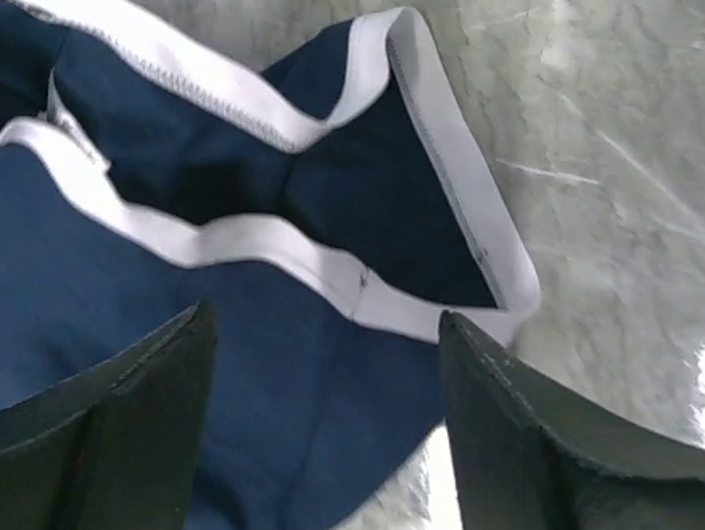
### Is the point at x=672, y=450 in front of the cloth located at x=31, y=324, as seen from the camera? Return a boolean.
True

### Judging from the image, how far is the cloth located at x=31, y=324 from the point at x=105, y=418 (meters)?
~0.157 m

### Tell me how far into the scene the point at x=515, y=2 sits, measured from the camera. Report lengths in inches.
~7.6 in

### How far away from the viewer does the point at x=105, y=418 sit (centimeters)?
~8.7 cm

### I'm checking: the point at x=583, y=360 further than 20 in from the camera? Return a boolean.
False

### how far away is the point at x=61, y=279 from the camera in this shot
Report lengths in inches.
~8.5 in

